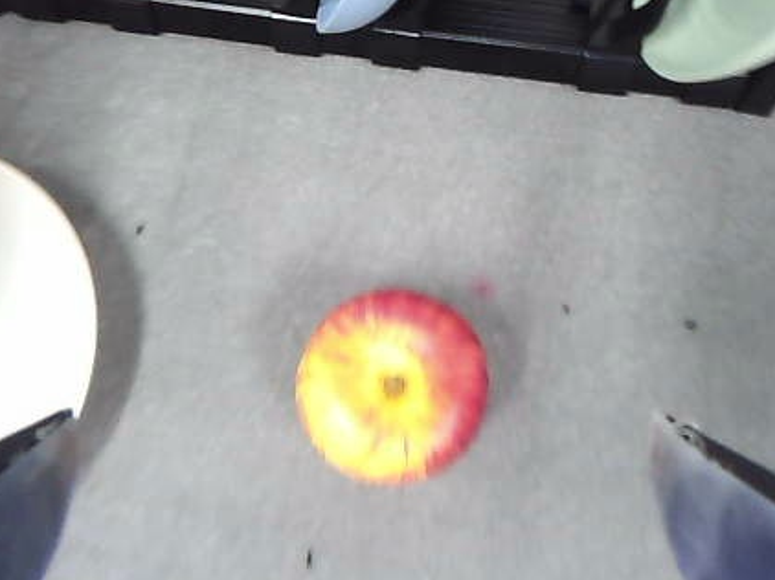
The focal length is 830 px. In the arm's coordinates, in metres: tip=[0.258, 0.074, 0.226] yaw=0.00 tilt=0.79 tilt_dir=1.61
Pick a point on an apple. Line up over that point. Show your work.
Apple: pixel (392, 377)
Spot straight below the gripper: (401, 556)
Offset right in the image: about -0.002 m
Offset up in the image: about 0.054 m
Image right, in the arm's axes = (cos(yaw), sin(yaw)) = (cos(0.00), sin(0.00)) = (1.000, 0.000)
Image up, in the arm's axes = (-sin(yaw), cos(yaw)) = (0.000, 1.000)
Move = offset right * image right + offset up * image up = -0.002 * (1.000, 0.000) + 0.054 * (0.000, 1.000) = (-0.002, 0.054) m
Target = tip + move = (0.258, 0.074) + (-0.002, 0.054) = (0.256, 0.128) m
Length of the move = sqrt((-0.002)^2 + 0.054^2) = 0.054 m
Lined up before the move (within 0.02 m)? 0.054 >= 0.02, so no
